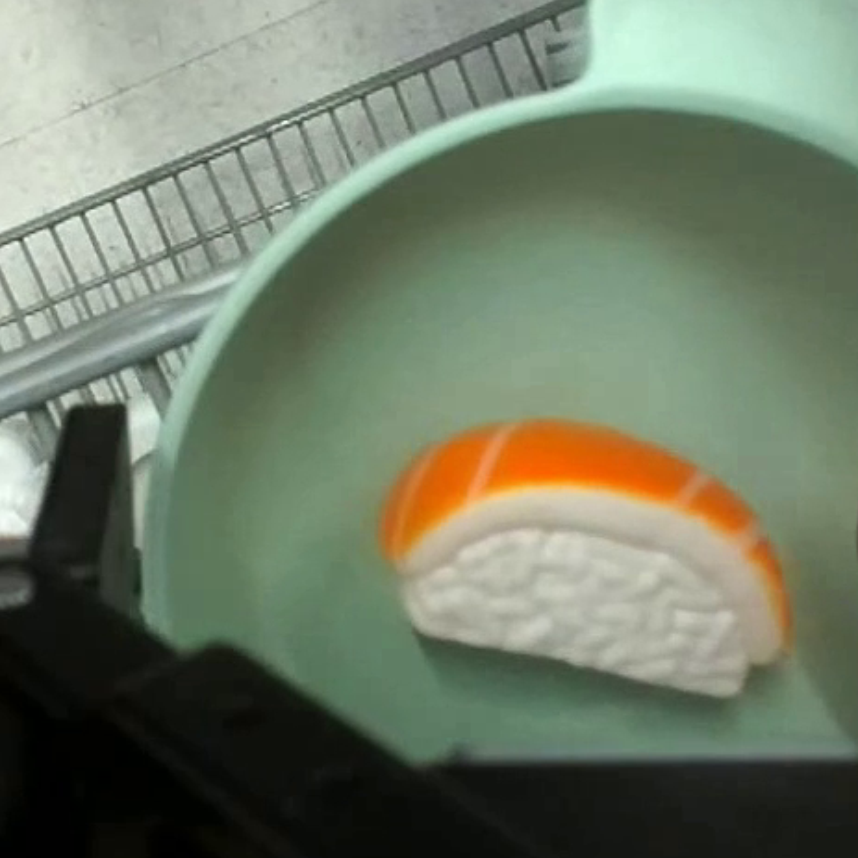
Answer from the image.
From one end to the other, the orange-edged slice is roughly 56 millimetres.
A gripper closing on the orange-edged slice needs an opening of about 34 millimetres.
